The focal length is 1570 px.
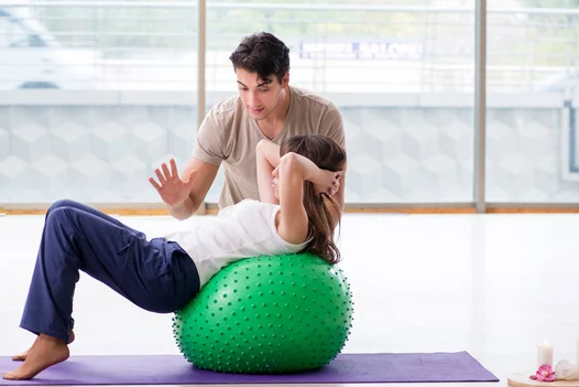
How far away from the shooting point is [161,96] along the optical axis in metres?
11.0

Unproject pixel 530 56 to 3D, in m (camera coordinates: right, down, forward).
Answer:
(1.73, -0.98, 11.29)

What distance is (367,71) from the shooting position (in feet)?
37.0

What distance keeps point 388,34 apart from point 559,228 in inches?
89.4

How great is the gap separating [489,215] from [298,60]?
173 centimetres

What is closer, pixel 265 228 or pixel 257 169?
pixel 265 228

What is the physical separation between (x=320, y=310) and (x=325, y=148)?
0.43 meters

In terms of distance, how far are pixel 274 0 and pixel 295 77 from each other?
1.84 ft

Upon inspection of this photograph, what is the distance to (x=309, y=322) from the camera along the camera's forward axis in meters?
3.90

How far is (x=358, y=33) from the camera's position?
1121 centimetres

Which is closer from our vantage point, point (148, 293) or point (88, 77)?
point (148, 293)

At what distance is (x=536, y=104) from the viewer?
37.2 ft

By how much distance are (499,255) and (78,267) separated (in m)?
4.10

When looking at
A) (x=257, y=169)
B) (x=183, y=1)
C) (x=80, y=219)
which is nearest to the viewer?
(x=80, y=219)

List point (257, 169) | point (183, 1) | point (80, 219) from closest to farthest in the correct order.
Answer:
1. point (80, 219)
2. point (257, 169)
3. point (183, 1)

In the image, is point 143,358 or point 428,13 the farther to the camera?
point 428,13

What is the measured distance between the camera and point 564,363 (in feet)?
12.6

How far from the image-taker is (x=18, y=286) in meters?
6.31

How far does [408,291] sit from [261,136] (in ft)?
5.29

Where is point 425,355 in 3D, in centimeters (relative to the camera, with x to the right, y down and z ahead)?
(38, 45, 438)

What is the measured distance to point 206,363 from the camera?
13.2ft

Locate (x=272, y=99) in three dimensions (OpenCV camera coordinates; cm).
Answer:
(-5, -27, 447)

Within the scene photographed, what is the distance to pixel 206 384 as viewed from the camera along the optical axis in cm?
383
